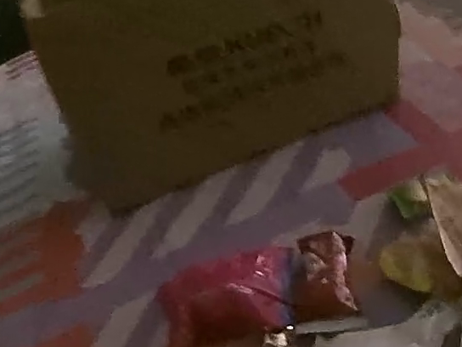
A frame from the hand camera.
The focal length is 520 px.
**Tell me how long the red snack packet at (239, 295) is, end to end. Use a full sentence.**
At full length, the red snack packet at (239, 295) measures close to 6.5 centimeters.

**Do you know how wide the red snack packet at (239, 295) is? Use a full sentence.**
Measured across, the red snack packet at (239, 295) comes to 4.1 centimeters.

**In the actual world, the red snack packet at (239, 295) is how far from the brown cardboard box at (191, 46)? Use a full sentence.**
distance from the red snack packet at (239, 295) to the brown cardboard box at (191, 46) is roughly 14.9 centimeters

